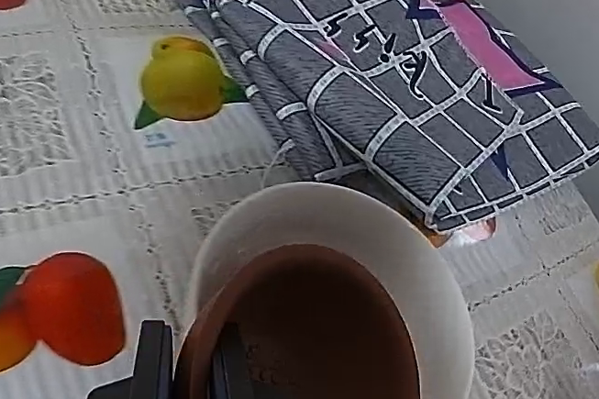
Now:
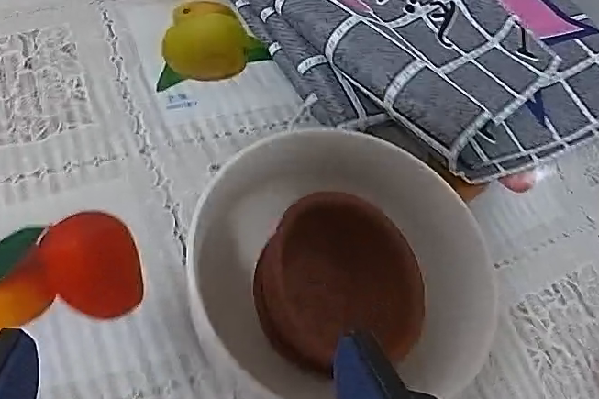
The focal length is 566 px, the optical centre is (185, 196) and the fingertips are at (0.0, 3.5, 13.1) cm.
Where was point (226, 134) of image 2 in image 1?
[203, 176]
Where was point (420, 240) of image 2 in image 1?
[403, 296]
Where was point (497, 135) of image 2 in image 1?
[464, 186]
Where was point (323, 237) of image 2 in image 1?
[312, 290]
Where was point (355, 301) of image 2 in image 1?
[339, 352]
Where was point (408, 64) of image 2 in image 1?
[390, 119]
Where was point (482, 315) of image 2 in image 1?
[461, 368]
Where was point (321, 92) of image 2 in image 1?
[299, 139]
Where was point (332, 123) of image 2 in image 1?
[309, 171]
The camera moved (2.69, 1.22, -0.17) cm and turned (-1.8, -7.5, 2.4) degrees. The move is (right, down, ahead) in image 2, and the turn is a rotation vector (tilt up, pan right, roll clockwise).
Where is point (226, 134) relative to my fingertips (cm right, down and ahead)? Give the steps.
Same point in image 1: (203, 176)
Lens distortion: small
With the camera's turn undone = (203, 176) rotated by (1.8, 7.5, -2.4) degrees = (277, 155)
Shift in x = 277 - 226 = 51 px
Pixels from centre = 277 - 185 = 92 px
Depth = (focal length * move right - pixels from centre * move ahead) / shift = (566 * 2.69 - 92 * (-0.17)) / 51 = (1522.54 - (-15.64)) / 51 = 1538.18 / 51 = 30.2 cm
Right of the camera = (x - centre x) * depth / focal length = (226 - 185) * 30.2 / 566 = 2.2 cm
Down from the camera = (y - centre y) * depth / focal length = (134 - 196) * 30.2 / 566 = -3.3 cm
Offset = (right, down, depth) - fingertips = (2.2, -3.3, 30.2) - (0.0, 3.5, 13.1) = (2.2, -6.8, 17.1) cm
Between the fingers? no
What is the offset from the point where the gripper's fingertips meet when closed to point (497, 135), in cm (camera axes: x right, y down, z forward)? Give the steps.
Same point in image 1: (464, 186)
Lens distortion: too large to triangulate
Depth by eye ~ 28.6 cm
Right of the camera ~ 17.8 cm
Down from the camera ~ -3.5 cm
Offset = (right, down, depth) - fingertips = (17.8, -3.5, 28.6) - (0.0, 3.5, 13.1) = (17.8, -7.0, 15.5) cm
Between the fingers? no
